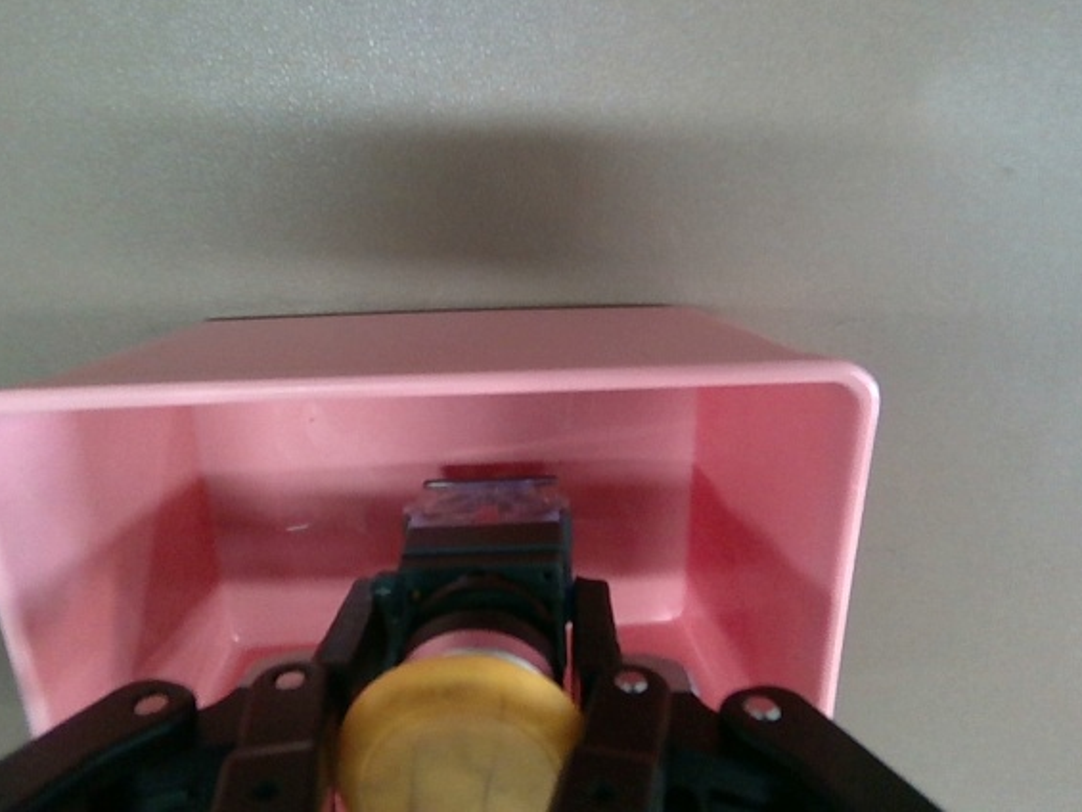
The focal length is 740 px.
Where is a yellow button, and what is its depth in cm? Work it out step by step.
Location: (462, 747)
Opposite edges: (339, 730), (579, 730)
Size in the image = 579 - 339 = 240 px
True size ≈ 3.5 cm
Depth = focal length · true size / size in the image = 740 · 3.5 / 240 = 10.8 cm
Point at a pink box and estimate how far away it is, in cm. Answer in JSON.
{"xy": [759, 470], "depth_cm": 16.0}
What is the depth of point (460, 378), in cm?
11.5
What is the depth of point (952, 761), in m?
0.241
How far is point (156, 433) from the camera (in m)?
0.162
